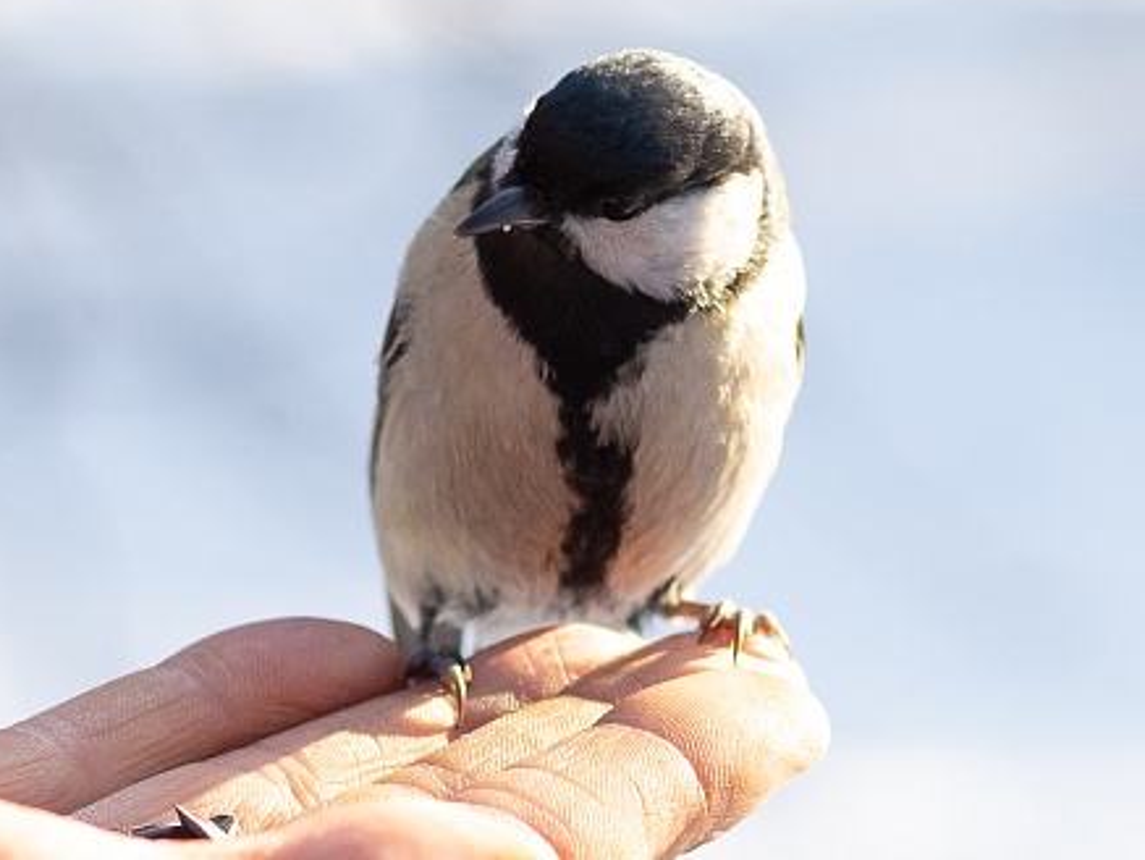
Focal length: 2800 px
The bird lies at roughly 13.4 inches from the camera.
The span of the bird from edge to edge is 2.0 inches.
